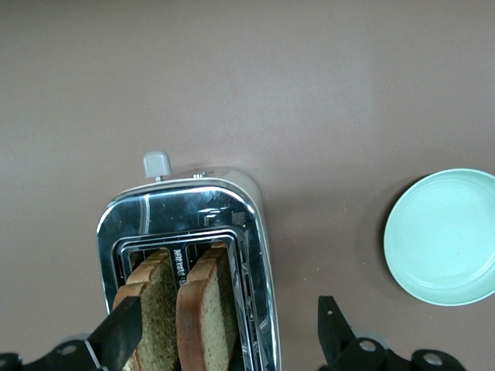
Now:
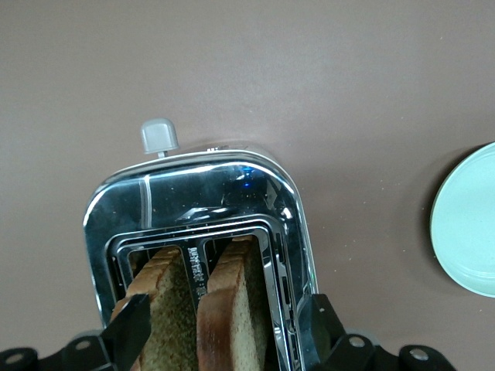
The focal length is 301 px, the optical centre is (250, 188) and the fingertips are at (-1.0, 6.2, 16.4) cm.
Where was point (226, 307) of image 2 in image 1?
[199, 292]
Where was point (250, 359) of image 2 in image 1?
[218, 337]
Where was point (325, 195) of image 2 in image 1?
[296, 214]
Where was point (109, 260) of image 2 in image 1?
[114, 257]
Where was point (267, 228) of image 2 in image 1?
[234, 237]
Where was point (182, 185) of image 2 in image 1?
[171, 203]
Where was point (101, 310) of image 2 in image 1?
[106, 296]
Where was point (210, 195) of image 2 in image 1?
[191, 211]
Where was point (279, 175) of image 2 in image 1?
[244, 199]
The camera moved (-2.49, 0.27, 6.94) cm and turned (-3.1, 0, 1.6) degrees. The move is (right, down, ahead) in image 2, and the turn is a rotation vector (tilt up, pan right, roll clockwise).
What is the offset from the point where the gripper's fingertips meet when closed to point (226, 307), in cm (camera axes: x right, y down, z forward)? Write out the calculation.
Match in image 1: (199, 292)
Lens distortion: small
Corrected for the turn = (199, 292) rotated by (3.1, 0, -1.6) degrees = (203, 275)
Disparity in y = 275 - 307 = -32 px
Pixels from centre = 275 - 188 = 87 px
Depth = (focal length * move down - pixels from centre * move ahead) / disparity = (301 * 0.27 - 87 * 6.94) / (-32) = (81.27 - 603.78) / (-32) = -522.51 / (-32) = 16.3 cm
Right of the camera = (x - centre x) * depth / focal length = (226 - 250) * 16.3 / 301 = -1.3 cm
Down from the camera = (y - centre y) * depth / focal length = (307 - 188) * 16.3 / 301 = 6.4 cm
From the fingertips = (right, down, depth) - fingertips = (-1.3, 6.4, 16.3) - (-1.0, 6.2, 16.4) = (-0.3, 0.2, -0.1) cm
Between the fingers? yes
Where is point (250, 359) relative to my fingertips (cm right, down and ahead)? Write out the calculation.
Match in image 1: (218, 337)
Lens distortion: small
Corrected for the turn = (218, 337) rotated by (3.1, 0, -1.6) degrees = (223, 318)
Disparity in y = 318 - 359 = -41 px
Pixels from centre = 318 - 188 = 130 px
Depth = (focal length * move down - pixels from centre * move ahead) / disparity = (301 * 0.27 - 130 * 6.94) / (-41) = (81.27 - 902.2) / (-41) = -820.93 / (-41) = 20.0 cm
Right of the camera = (x - centre x) * depth / focal length = (250 - 250) * 20.0 / 301 = 0.0 cm
Down from the camera = (y - centre y) * depth / focal length = (359 - 188) * 20.0 / 301 = 11.4 cm
From the fingertips = (right, down, depth) - fingertips = (0.0, 11.4, 20.0) - (-1.0, 6.2, 16.4) = (1.0, 5.2, 3.6) cm
Between the fingers? no
